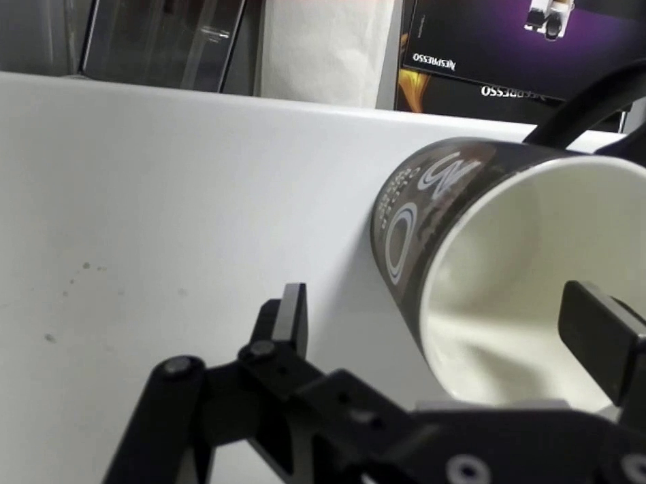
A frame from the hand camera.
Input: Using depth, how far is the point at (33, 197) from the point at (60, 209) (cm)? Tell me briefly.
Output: It's about 1.1 cm.
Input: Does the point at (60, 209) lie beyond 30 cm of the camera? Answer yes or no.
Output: No
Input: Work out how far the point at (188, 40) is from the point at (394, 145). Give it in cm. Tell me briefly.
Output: 19.3 cm or so.
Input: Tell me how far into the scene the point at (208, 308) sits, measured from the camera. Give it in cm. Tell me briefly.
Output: Estimated at 22.5 cm.
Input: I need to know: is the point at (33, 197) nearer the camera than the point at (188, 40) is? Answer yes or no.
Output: Yes
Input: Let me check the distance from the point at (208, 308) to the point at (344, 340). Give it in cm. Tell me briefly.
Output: approx 6.9 cm
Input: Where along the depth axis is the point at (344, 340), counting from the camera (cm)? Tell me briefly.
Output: 23.6 cm, roughly.
